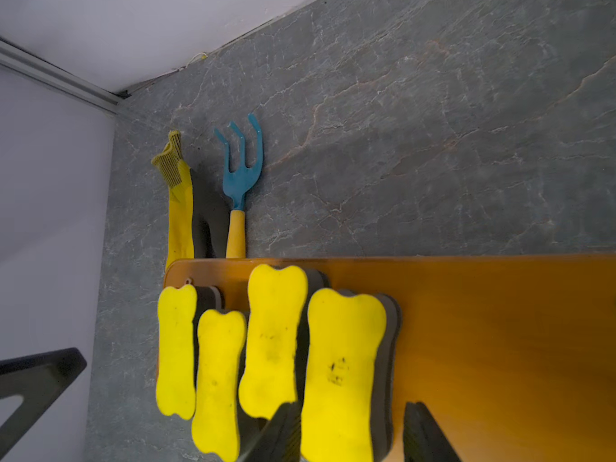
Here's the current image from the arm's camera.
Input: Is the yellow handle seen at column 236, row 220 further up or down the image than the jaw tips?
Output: up
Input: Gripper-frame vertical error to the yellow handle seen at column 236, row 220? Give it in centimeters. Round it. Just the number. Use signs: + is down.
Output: 5
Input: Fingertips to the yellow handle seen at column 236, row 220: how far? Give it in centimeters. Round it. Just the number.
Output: 33
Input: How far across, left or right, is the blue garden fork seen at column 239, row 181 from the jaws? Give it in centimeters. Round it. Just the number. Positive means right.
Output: -15
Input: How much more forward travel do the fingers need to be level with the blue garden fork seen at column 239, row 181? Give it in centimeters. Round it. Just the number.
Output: 33
